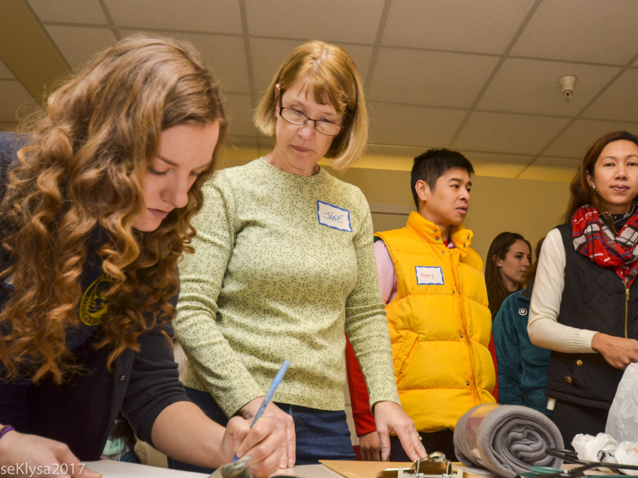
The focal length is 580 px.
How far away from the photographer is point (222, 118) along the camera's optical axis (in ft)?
2.95

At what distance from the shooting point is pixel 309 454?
108 cm

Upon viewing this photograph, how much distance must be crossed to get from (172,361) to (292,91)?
618 millimetres

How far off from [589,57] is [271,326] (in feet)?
9.30

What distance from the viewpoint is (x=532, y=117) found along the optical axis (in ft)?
12.9

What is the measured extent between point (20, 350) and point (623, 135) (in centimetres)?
185

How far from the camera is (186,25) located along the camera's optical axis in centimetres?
308

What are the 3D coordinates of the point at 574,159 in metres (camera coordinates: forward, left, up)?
(4.64, -2.05, 0.64)

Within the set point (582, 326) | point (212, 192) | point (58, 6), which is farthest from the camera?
point (58, 6)

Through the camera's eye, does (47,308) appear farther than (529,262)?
No

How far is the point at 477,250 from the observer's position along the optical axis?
4815 millimetres

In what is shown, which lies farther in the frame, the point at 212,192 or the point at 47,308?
the point at 212,192

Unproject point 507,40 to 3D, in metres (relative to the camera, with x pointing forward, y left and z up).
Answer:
(3.07, -1.00, 1.06)

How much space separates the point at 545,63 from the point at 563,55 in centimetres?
11

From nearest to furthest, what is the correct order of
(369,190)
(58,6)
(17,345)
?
(17,345) → (58,6) → (369,190)

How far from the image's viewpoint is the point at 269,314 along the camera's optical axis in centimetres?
114

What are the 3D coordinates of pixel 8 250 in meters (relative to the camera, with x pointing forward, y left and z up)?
(0.77, 0.40, -0.02)

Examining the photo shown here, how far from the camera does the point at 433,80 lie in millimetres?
3514

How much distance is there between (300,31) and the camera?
10.2ft

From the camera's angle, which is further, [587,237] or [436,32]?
[436,32]

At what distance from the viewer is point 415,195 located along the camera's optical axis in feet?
7.48

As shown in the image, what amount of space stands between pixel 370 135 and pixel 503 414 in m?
3.66

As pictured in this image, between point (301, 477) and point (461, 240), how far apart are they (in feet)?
4.70
